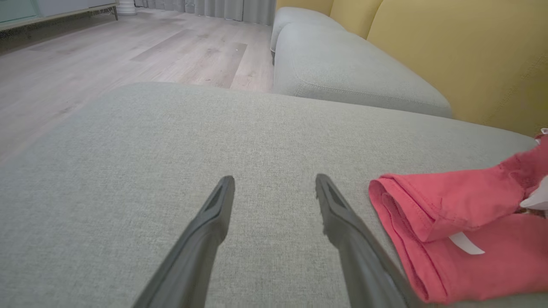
[request] What's the depth of the yellow backrest at (471, 51) in this frame? Report lengths in centimeters.
[reply] 67.1 centimeters
[request] Is the spot at pixel (313, 138) less than 20 centimeters out from the lens? (yes/no)
[reply] No
[request] Need to know the nearer one: the spot at pixel (126, 109) or the spot at pixel (348, 242).
[reply] The spot at pixel (348, 242)
[request] What's the distance from my viewpoint to the spot at pixel (171, 10)? Report lengths in centimeters.
[reply] 316.8 centimeters
[request] camera distance: the spot at pixel (446, 253) less than the spot at pixel (134, 174)? (yes/no)
[reply] Yes
[request] What's the depth of the spot at pixel (260, 289) in this frame? Report lengths in centimeters.
[reply] 15.5 centimeters
